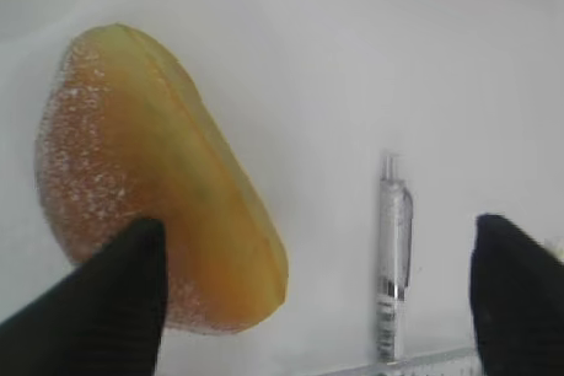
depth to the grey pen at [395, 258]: 0.26 m
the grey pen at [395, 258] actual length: 0.09 m
